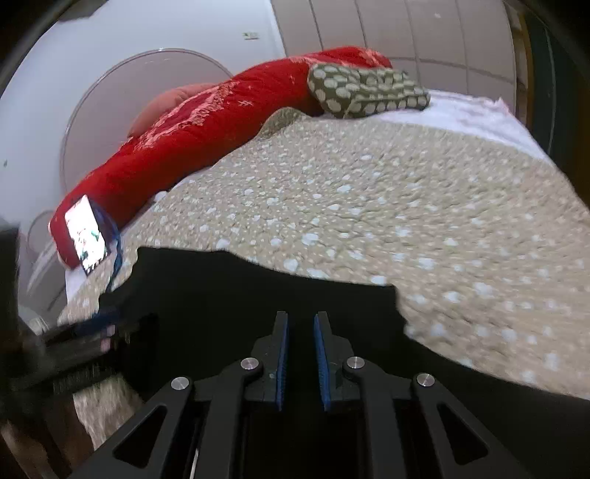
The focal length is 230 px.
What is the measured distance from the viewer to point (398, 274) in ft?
0.566

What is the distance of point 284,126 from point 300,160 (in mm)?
247

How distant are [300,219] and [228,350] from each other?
0.161 metres

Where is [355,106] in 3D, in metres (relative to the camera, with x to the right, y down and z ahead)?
(0.151, -0.400, 0.473)

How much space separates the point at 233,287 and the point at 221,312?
0.022 metres

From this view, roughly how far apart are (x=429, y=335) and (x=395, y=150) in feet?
0.983

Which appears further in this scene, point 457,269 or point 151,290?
point 151,290

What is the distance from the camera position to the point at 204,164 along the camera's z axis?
0.454 metres

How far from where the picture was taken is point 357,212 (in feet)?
0.774

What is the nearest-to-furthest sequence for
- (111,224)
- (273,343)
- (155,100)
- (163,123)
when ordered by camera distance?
(273,343)
(111,224)
(163,123)
(155,100)

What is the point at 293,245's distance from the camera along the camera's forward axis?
0.724 ft

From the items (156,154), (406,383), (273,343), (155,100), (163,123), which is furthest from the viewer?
(155,100)

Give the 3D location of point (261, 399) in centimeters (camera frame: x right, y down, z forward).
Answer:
(-1.1, 4.5, 6.4)

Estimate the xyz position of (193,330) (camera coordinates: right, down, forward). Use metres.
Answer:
(-0.076, 0.051, 0.150)

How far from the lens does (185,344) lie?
0.144 m

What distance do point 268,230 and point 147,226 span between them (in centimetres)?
24.3

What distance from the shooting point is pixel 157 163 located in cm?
37.8

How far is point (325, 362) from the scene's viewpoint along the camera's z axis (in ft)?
0.268

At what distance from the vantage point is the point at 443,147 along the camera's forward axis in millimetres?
306

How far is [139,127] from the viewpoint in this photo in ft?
2.433

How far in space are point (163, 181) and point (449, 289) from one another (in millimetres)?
520

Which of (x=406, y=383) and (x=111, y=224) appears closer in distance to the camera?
(x=406, y=383)
